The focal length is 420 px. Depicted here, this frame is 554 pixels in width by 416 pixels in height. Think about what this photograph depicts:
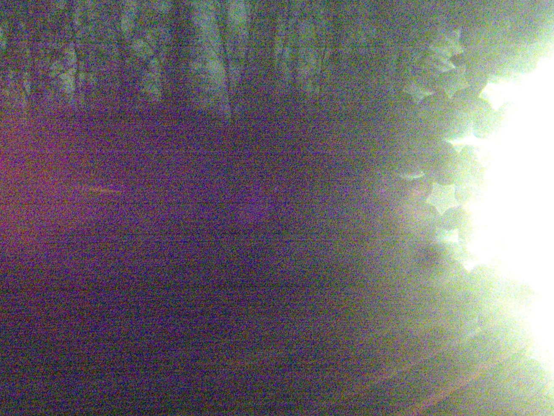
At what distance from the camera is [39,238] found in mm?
5673

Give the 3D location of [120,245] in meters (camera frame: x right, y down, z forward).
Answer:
(-2.33, 0.53, 6.55)

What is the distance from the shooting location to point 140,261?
10127 millimetres

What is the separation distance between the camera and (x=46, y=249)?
557cm

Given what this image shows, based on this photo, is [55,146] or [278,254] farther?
[278,254]

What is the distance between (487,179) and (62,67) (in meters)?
11.9

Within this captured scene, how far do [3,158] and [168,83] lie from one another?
353cm

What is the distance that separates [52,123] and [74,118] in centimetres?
34

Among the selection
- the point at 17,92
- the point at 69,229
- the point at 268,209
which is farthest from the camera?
the point at 17,92

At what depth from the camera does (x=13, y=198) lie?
8.45 meters

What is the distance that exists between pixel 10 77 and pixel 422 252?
926 inches

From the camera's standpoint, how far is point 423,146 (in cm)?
1146

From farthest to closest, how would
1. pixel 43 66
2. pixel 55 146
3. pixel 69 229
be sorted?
pixel 55 146, pixel 43 66, pixel 69 229

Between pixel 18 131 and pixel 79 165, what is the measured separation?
99 cm

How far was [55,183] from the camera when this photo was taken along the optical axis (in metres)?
6.93

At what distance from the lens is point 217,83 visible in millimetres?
6350

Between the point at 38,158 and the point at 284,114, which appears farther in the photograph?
the point at 284,114

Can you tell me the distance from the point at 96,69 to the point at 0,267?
2961 millimetres

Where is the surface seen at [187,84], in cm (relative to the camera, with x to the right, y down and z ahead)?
(-148, -198, 708)

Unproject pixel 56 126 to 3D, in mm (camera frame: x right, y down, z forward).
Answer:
(-3321, -1204, 6603)

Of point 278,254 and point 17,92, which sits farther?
point 17,92

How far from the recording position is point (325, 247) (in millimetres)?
7932

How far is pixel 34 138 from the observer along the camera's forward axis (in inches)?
257
